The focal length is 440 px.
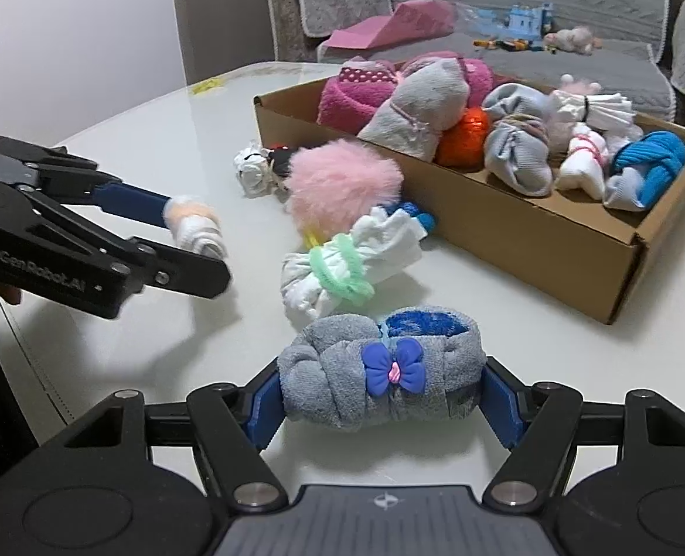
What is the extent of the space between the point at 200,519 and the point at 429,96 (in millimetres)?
277

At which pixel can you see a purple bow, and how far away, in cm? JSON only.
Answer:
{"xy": [409, 367], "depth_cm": 11.8}

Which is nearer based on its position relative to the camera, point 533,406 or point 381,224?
point 533,406

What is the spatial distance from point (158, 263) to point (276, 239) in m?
0.11

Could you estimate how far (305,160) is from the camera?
0.23 meters

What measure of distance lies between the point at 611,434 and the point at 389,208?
0.17m

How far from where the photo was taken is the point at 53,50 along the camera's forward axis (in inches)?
42.94

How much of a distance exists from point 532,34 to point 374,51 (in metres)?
0.55

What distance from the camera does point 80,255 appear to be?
0.419 feet

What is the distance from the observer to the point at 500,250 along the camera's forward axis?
0.21 m

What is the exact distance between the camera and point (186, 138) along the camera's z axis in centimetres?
44.3

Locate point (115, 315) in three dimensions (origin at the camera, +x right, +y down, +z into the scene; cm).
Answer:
(-7.9, 1.3, 13.8)

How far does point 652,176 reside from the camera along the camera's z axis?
0.22 metres

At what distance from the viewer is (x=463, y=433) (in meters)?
0.15

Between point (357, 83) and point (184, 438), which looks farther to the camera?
point (357, 83)

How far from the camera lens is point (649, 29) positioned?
104.9cm

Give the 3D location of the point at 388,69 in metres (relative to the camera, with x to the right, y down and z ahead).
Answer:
(0.035, -0.172, 0.332)

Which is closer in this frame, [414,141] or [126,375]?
[126,375]
